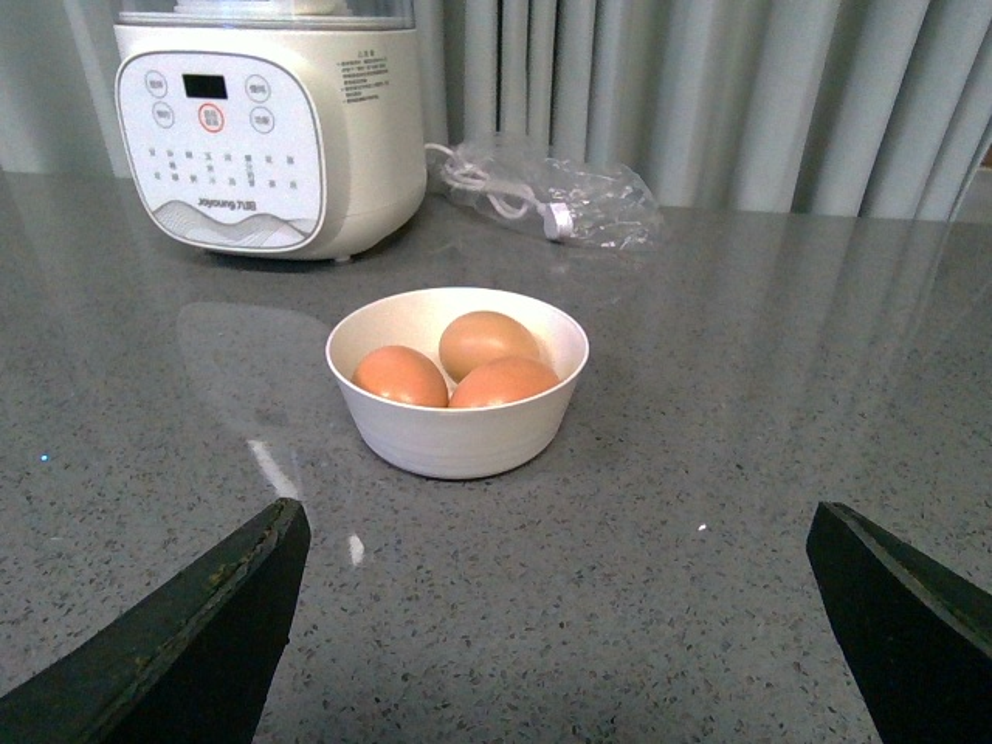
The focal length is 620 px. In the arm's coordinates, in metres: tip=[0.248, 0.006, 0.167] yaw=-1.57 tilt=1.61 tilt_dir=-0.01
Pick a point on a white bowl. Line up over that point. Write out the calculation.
White bowl: pixel (439, 442)
Going straight down, the gripper lands: below the picture
Error right in the picture ≈ -0.032 m
Error up in the picture ≈ 0.131 m
Picture right, in the arm's axes = (cos(yaw), sin(yaw)) = (cos(-1.57), sin(-1.57)) = (0.001, -1.000)
Picture up, in the arm's axes = (-sin(yaw), cos(yaw)) = (1.000, 0.001)
Move = error right · picture right + error up · picture up = -0.032 · (0.001, -1.000) + 0.131 · (1.000, 0.001) = (0.131, 0.032) m
Goal = tip + move = (0.248, 0.006) + (0.131, 0.032) = (0.379, 0.038) m
Distance to move = √(0.131² + 0.032²) = 0.135 m
Lined up to begin with (within 0.02 m)? 0.135 ≥ 0.02, so no
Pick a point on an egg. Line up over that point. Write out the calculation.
Egg: pixel (397, 372)
Going straight down, the gripper lands: below the picture
Error right in the picture ≈ -0.052 m
Error up in the picture ≈ 0.163 m
Picture right, in the arm's axes = (cos(yaw), sin(yaw)) = (cos(-1.57), sin(-1.57)) = (0.001, -1.000)
Picture up, in the arm's axes = (-sin(yaw), cos(yaw)) = (1.000, 0.001)
Move = error right · picture right + error up · picture up = -0.052 · (0.001, -1.000) + 0.163 · (1.000, 0.001) = (0.163, 0.052) m
Goal = tip + move = (0.248, 0.006) + (0.163, 0.052) = (0.411, 0.058) m
Distance to move = √(0.163² + 0.052²) = 0.171 m
Lined up to begin with (within 0.02 m)? 0.171 ≥ 0.02, so no
